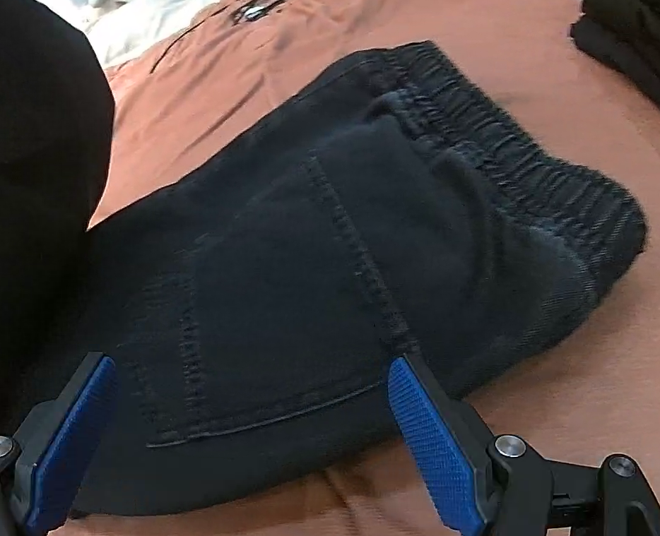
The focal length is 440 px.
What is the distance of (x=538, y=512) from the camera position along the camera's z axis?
61mm

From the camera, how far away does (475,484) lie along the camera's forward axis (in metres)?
0.071

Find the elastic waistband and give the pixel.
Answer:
(513, 157)

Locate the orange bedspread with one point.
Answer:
(400, 1)

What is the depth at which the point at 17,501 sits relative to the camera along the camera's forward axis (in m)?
0.053

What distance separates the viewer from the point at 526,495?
65 mm
